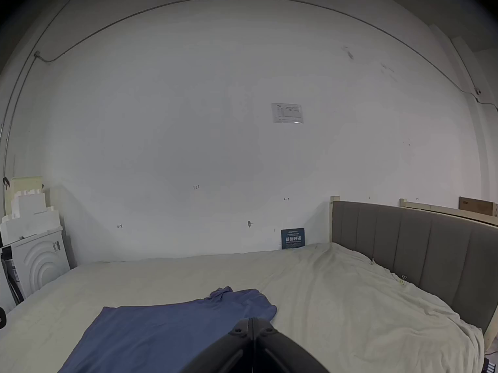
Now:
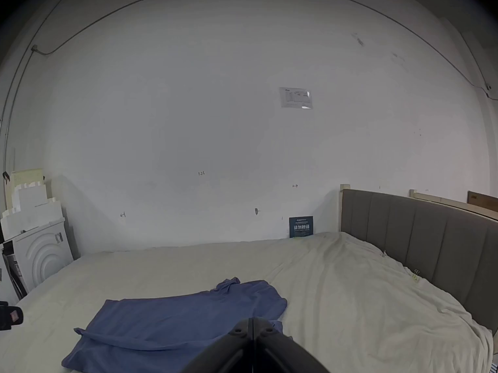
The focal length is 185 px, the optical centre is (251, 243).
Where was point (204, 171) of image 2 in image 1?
[199, 185]
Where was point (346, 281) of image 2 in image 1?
[334, 289]
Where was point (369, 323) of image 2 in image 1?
[356, 326]
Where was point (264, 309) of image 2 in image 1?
[255, 315]
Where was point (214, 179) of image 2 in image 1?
[209, 193]
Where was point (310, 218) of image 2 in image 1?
[302, 230]
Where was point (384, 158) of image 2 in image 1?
[373, 169]
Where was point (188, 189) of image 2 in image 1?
[183, 202]
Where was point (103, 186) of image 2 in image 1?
[101, 196]
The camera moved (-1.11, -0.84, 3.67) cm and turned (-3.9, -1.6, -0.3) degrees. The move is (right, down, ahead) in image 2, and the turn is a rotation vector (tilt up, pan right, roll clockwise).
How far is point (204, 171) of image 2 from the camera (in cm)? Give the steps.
Match in image 1: (199, 185)
Lens distortion: too large to triangulate
Depth by eye ≈ 112.2 cm
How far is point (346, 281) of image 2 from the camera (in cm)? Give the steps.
Match in image 1: (334, 289)
Lens distortion: too large to triangulate
Depth by eye ≈ 59.4 cm
